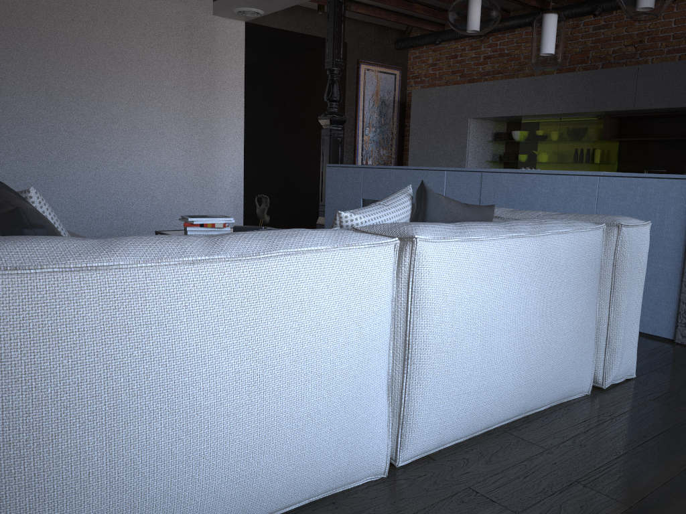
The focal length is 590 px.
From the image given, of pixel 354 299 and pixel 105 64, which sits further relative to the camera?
pixel 105 64

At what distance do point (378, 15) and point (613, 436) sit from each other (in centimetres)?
630

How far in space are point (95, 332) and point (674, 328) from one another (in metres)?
2.88

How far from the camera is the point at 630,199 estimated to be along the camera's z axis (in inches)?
123

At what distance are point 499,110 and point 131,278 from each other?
5968 millimetres

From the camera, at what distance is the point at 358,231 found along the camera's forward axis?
171 cm

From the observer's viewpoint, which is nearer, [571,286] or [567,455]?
[567,455]

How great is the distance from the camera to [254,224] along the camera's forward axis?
320 inches

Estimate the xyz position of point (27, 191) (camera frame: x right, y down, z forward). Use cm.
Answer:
(-92, -20, 174)

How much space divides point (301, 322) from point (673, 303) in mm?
2430

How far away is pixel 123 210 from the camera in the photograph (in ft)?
20.4

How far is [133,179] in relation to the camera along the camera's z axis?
245 inches

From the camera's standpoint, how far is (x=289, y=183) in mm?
8981

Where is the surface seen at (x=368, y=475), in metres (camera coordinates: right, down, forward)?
(0.07, 0.57, 1.57)

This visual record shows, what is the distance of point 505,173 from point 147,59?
418cm

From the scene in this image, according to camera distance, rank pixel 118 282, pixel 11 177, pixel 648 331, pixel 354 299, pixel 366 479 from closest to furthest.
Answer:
pixel 118 282 → pixel 354 299 → pixel 366 479 → pixel 648 331 → pixel 11 177

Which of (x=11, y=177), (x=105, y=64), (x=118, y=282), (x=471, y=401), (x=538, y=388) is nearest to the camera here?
(x=118, y=282)

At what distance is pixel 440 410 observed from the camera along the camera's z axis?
5.49 ft

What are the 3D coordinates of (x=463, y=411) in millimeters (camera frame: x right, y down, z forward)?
(353, 441, 1733)

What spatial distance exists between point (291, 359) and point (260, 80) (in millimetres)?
8758

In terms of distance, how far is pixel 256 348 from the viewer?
1243 mm

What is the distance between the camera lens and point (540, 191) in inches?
139
